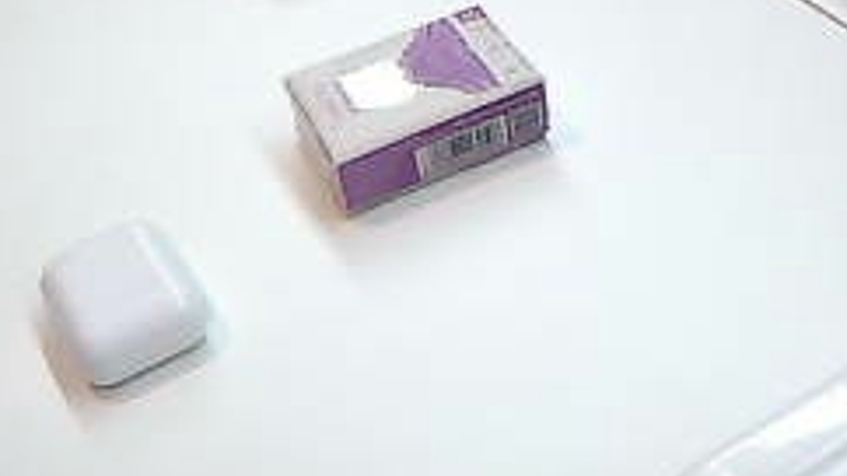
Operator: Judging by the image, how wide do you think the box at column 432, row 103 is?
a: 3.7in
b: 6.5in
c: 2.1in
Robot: c
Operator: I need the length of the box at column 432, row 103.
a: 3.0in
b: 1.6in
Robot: a
